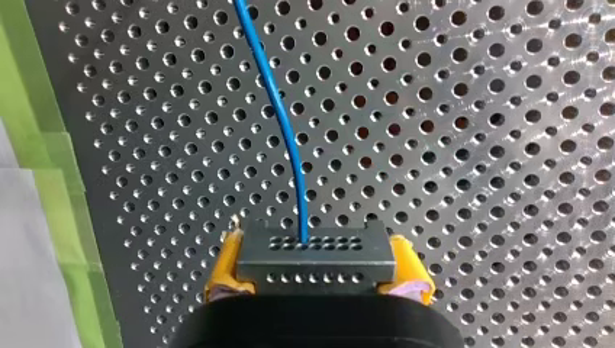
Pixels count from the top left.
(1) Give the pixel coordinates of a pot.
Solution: pot not visible
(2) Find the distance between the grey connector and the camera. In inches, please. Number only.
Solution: 4.4
